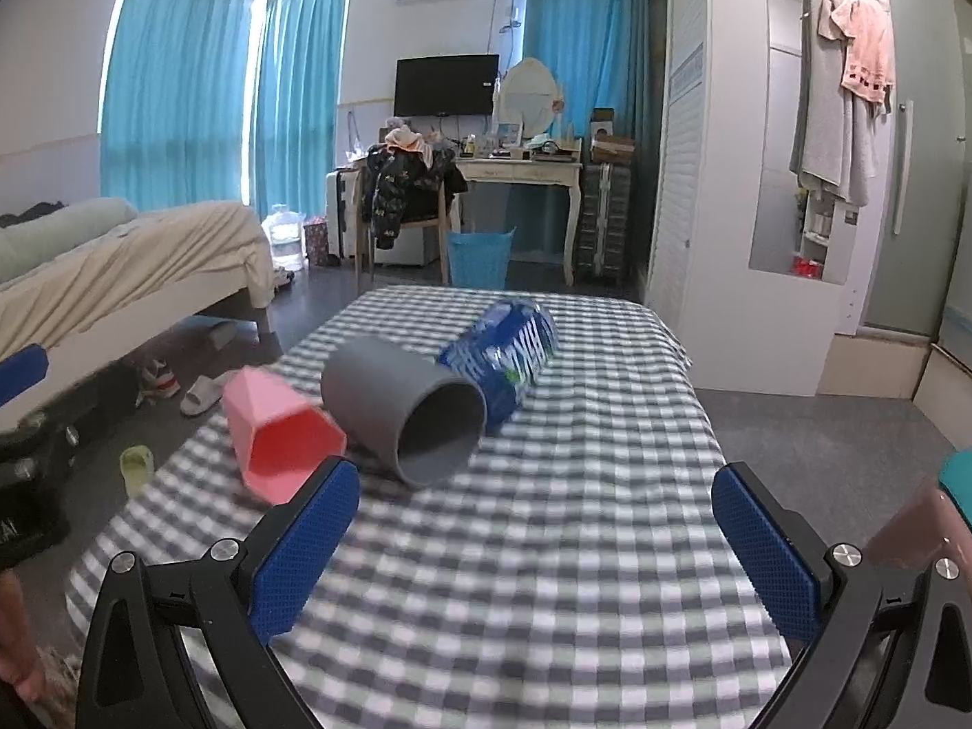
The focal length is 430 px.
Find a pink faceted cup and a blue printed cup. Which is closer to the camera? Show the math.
Pink faceted cup: at (280, 438), depth ≈ 23.8 cm
Blue printed cup: at (507, 355), depth ≈ 28.4 cm
Comparison: 23.8 < 28.4
Answer: pink faceted cup
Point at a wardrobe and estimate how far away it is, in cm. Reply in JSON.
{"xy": [717, 152], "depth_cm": 108.6}
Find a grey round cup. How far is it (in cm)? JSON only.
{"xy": [407, 410], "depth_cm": 21.1}
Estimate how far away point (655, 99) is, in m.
2.26
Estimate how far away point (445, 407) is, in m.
0.28
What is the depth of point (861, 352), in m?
1.27
